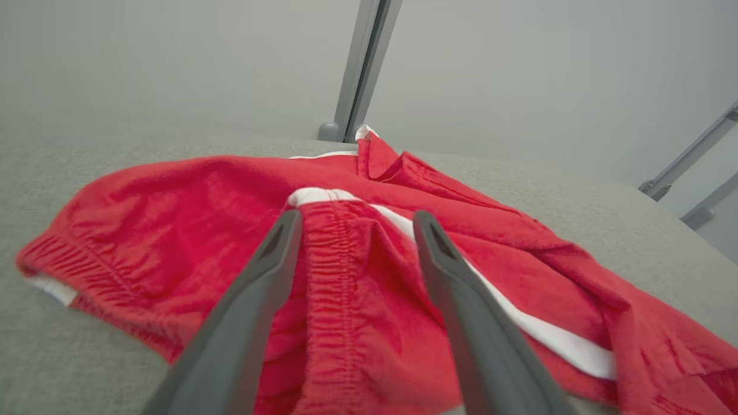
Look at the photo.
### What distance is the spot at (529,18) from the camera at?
0.505 m

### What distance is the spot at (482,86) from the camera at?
0.581 m

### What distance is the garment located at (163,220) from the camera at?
0.137 m

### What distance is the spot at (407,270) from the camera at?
0.123 m

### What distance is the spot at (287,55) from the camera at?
0.463 m

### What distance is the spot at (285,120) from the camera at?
0.539 m

